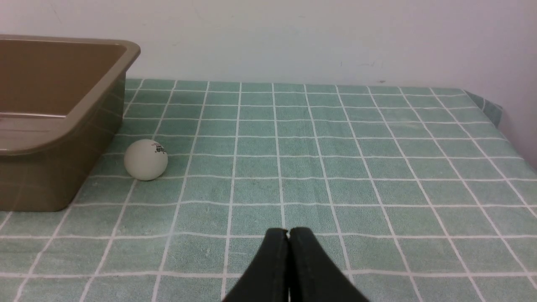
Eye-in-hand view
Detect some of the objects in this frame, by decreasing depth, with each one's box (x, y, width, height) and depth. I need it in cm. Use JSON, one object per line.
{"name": "brown plastic bin", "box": [0, 35, 140, 176], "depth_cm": 46.6}
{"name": "white ball", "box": [124, 139, 44, 42], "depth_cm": 35.9}

